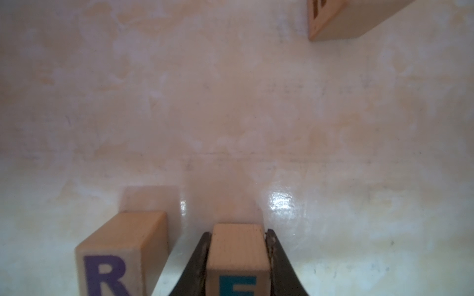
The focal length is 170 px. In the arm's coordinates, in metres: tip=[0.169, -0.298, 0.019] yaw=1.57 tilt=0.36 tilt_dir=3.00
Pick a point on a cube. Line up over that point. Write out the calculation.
Cube: at (237, 268)
Spot straight below the gripper: (234, 238)
Error right in the image ≈ 0.000 m
Error up in the image ≈ 0.006 m, after correcting for the viewing angle (in raw pixels, the point is below the landing spot)
Image right, in the arm's axes = (cos(yaw), sin(yaw)) = (cos(1.57), sin(1.57)) = (0.001, 1.000)
Image up, in the arm's axes = (-sin(yaw), cos(yaw)) = (-1.000, 0.001)
Move = error right × image right + error up × image up = 0.000 × (0.001, 1.000) + 0.006 × (-1.000, 0.001) = (-0.006, 0.000) m
Target = tip + move = (0.169, -0.298) + (-0.006, 0.000) = (0.163, -0.298) m
Length of the move = √((-0.006)² + 0.000²) = 0.006 m
Lined up to begin with (within 0.02 m)? 0.006 < 0.02, so yes
